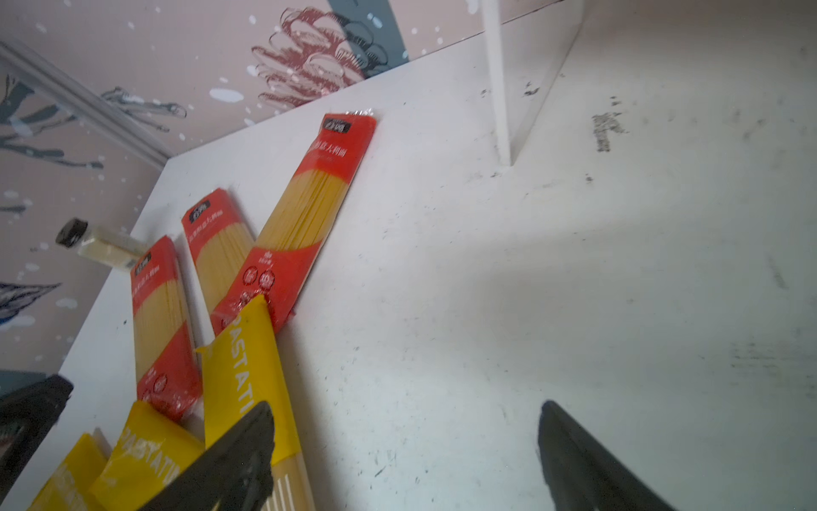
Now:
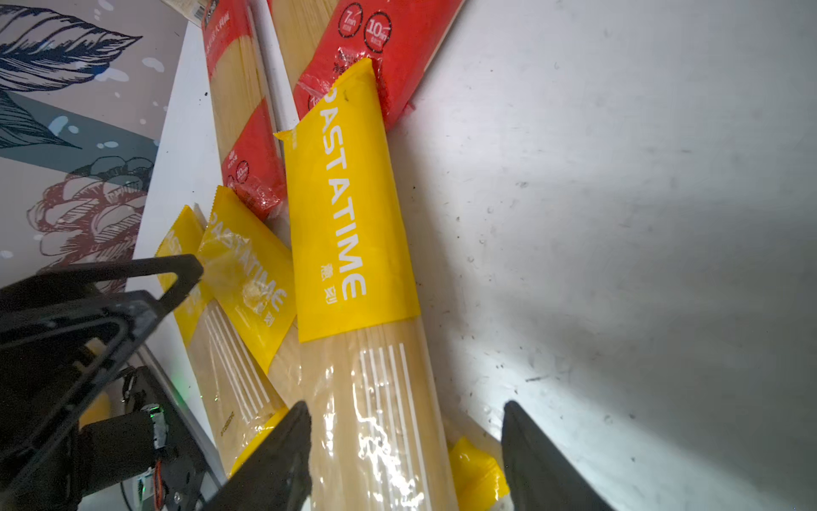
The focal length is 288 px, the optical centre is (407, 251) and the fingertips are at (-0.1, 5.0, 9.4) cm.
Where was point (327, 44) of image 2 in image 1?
[235, 288]
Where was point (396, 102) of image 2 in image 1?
[281, 315]
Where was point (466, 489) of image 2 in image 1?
out of view
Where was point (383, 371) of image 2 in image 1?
[274, 503]
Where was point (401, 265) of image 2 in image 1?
[285, 420]
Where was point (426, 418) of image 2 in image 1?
out of view
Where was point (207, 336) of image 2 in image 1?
out of view
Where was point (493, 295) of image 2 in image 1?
[350, 423]
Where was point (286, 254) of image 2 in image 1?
[198, 445]
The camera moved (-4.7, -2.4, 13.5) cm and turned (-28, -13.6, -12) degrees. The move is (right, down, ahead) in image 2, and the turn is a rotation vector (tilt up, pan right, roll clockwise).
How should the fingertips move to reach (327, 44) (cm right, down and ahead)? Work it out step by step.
Same point in image 1: (235, 288)
Lens distortion: small, but non-square pixels can throw off triangulation
Estimated depth: about 19.8 cm
Right of the camera: about -5.5 cm
Down from the camera: about -13.4 cm
From the fingertips = (right, down, depth) - fingertips = (-5.5, -13.4, 19.8) - (-0.1, 5.0, 9.4) = (-5.4, -18.4, 10.4) cm
Between the fingers? no
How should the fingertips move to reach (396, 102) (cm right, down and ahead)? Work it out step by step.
Same point in image 1: (281, 315)
Lens distortion: small, but non-square pixels can throw off triangulation
Estimated depth: about 18.4 cm
Right of the camera: about -0.7 cm
Down from the camera: about -8.9 cm
From the fingertips = (right, down, depth) - fingertips = (-0.7, -8.9, 18.4) - (-0.1, 5.0, 9.4) = (-0.6, -13.9, 9.0) cm
Between the fingers? no
